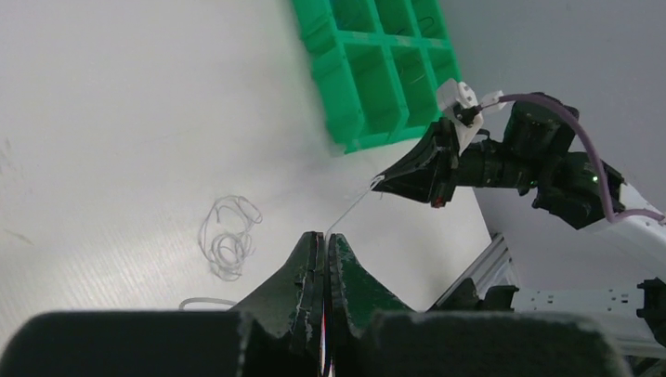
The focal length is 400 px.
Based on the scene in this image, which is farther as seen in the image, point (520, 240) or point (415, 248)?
point (520, 240)

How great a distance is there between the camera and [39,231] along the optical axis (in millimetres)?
394

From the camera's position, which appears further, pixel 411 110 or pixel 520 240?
pixel 520 240

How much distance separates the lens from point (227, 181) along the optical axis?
542mm

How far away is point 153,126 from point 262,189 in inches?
6.52

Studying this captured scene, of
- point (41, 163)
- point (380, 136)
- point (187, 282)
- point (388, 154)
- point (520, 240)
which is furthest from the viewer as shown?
point (520, 240)

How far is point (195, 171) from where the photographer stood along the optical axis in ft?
1.69

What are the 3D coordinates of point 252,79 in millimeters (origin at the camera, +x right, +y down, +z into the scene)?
(-121, -163, 601)

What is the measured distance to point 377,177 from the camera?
1.797 feet

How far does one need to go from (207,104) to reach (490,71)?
0.67 meters

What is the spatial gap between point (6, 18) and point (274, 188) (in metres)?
0.35

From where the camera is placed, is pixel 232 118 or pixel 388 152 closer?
pixel 232 118

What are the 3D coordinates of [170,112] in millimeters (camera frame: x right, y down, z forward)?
(-205, -95, 507)

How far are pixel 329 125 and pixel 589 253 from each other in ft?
2.21

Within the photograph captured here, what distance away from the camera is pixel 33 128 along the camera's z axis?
40.7 cm

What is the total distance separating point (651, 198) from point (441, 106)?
0.62m

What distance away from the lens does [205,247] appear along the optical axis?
1.657 ft

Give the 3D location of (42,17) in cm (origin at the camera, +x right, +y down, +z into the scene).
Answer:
(-31.5, -18.5, 43.1)

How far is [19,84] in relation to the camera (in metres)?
0.41

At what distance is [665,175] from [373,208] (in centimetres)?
56.7

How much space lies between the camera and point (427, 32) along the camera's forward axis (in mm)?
905

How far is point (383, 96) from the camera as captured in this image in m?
0.73

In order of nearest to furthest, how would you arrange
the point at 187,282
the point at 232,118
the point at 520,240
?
the point at 187,282
the point at 232,118
the point at 520,240
